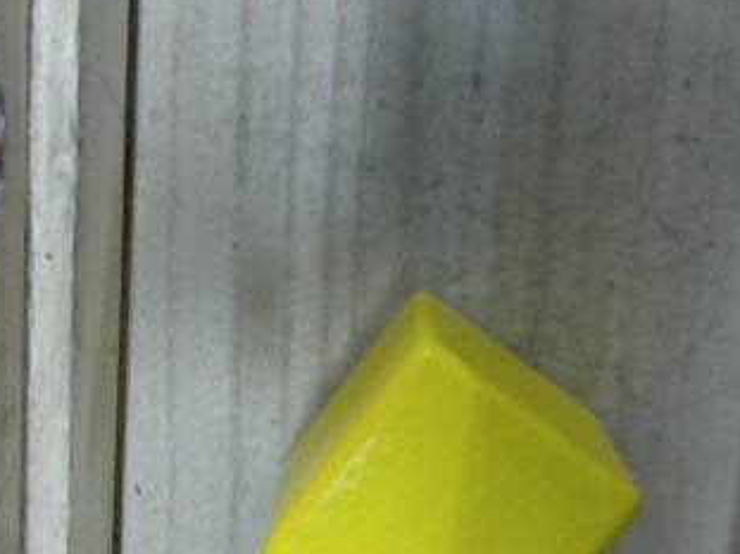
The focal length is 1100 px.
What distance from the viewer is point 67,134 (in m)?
0.19

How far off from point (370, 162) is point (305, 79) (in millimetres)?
21

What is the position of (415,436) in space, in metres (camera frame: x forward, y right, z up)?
(0.189, 0.008, -0.027)

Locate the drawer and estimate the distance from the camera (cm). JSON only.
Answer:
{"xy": [538, 41], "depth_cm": 22.3}

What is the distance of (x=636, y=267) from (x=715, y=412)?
37 mm

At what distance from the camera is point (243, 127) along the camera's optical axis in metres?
0.23

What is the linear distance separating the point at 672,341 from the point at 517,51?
0.07m

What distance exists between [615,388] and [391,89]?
8.0cm

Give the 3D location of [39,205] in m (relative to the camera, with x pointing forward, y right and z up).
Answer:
(0.188, -0.057, 0.012)

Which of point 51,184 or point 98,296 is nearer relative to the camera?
point 51,184

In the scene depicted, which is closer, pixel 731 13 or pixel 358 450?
pixel 358 450

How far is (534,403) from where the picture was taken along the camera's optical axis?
199mm

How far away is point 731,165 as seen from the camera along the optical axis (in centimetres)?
22.9

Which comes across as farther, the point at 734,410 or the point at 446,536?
the point at 734,410

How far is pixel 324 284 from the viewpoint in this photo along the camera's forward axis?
232 mm

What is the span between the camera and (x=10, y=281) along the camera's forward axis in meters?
0.18

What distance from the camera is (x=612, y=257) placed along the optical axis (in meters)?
0.23

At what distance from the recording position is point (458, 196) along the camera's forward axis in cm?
22.9
